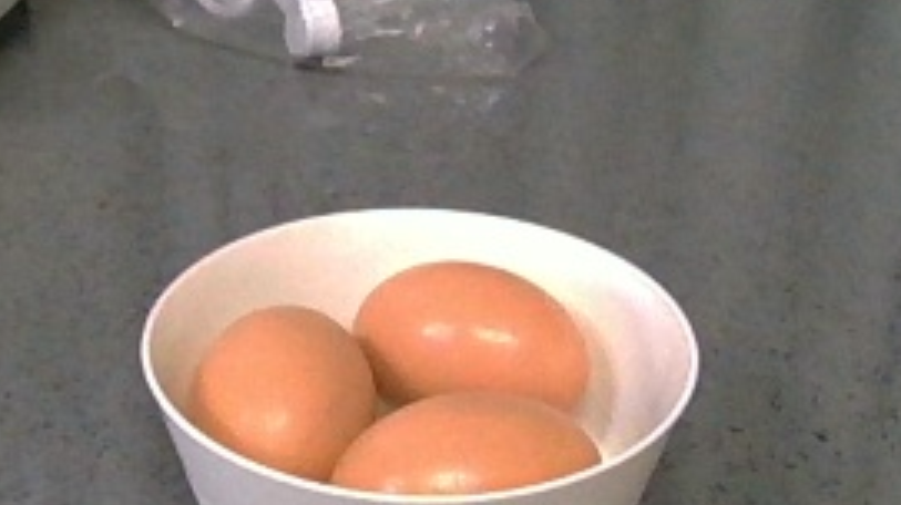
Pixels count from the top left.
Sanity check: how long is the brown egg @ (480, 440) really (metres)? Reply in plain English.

In the real world, the longest dimension of the brown egg @ (480, 440) is about 0.048 metres.

